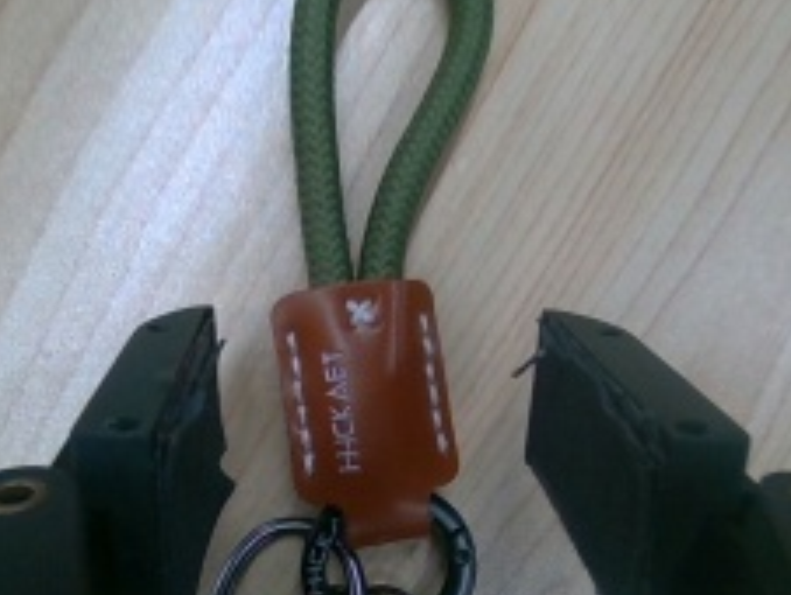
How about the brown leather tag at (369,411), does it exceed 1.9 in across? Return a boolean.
false
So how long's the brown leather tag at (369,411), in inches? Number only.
1.6
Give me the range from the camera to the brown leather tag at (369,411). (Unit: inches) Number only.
4.5
